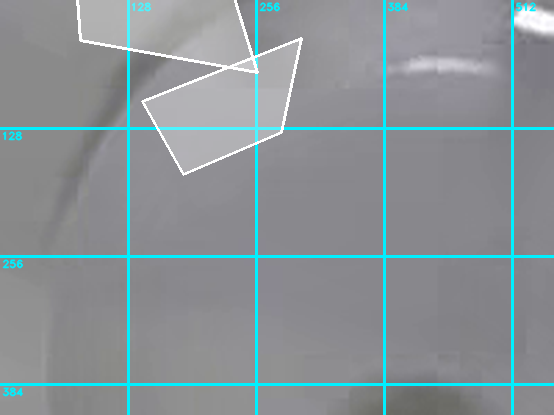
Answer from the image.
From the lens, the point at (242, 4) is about 37.3 centimeters away.
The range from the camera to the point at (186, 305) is 37.4 centimeters.
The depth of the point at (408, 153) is 37.8 centimeters.
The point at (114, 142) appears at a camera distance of 37.0 centimeters.
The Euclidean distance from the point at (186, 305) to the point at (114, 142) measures 7.0 centimeters.
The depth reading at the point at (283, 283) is 37.8 centimeters.
